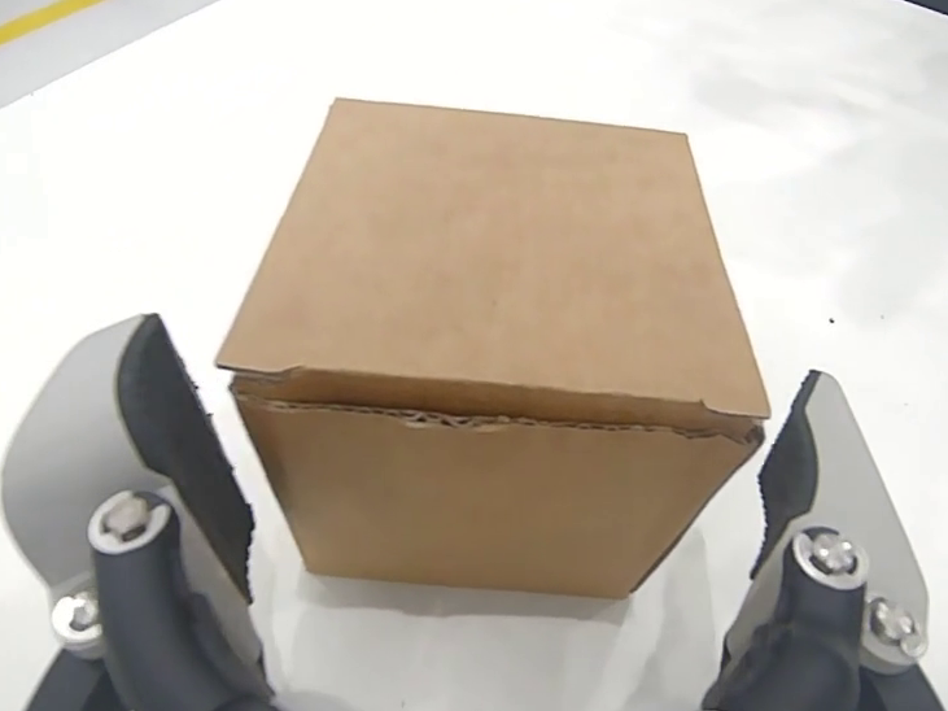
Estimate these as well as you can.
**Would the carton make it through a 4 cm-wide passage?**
no

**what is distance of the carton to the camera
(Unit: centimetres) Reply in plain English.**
Its depth is about 10 cm.

